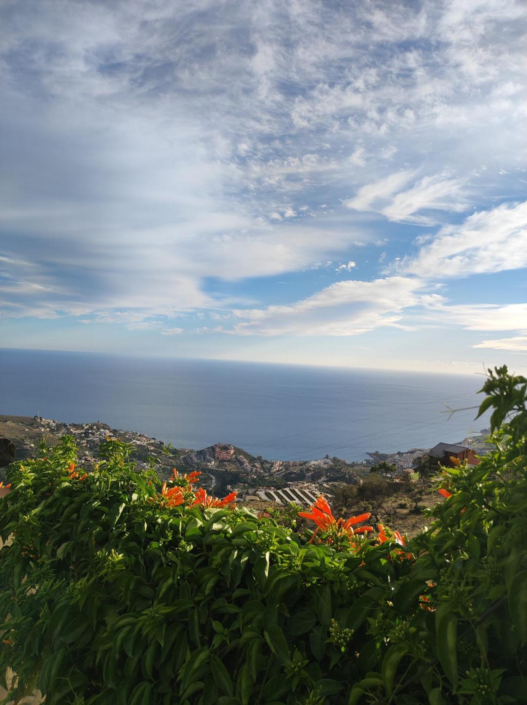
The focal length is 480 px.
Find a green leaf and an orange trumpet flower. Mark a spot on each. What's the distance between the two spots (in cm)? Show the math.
Green leaf: at (446, 641), depth ≈ 42.3 cm
Orange trumpet flower: at (330, 521), depth ≈ 61.1 cm
Gap in the image plane ≈ 8.6 cm
Depth gap = 61.1 - 42.3 = 18.8 cm
Total distance = sqrt(gap in the image plane^2 + depth gap^2) = sqrt(8.6^2 + 18.8^2) = 20.7 cm
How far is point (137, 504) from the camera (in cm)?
71.4
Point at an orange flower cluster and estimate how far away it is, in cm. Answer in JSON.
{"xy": [188, 493], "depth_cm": 77.4}
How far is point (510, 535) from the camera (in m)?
0.413
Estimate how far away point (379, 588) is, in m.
0.511
